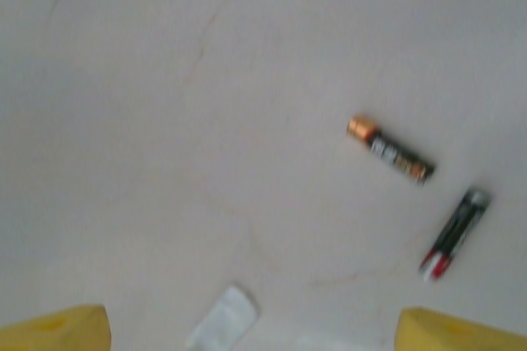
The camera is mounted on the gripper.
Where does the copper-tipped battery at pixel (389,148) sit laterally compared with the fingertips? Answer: right by 6.3 cm
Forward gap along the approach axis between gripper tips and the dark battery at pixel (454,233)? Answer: 7.1 cm
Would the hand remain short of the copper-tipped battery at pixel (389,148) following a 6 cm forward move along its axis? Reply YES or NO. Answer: YES
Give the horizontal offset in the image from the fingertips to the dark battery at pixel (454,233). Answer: right by 8.6 cm
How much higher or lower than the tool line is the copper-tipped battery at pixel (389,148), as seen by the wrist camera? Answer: up by 0.7 cm
